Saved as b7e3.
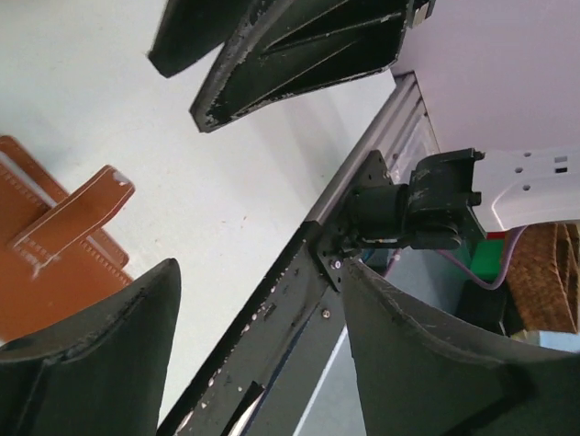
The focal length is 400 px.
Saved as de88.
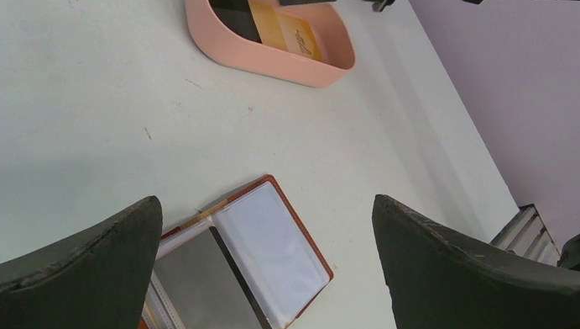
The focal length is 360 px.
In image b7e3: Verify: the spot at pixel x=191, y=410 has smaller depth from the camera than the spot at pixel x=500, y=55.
yes

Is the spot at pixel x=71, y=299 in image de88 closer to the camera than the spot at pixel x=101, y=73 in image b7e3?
yes

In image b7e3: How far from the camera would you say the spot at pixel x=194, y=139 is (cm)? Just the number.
31.4

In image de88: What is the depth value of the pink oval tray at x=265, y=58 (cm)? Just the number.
32.7

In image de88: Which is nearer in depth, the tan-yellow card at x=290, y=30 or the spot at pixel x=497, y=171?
tan-yellow card at x=290, y=30

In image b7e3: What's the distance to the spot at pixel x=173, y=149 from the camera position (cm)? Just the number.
29.7

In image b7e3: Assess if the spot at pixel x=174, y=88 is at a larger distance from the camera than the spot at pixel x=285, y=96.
yes

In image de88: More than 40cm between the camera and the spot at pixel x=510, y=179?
yes

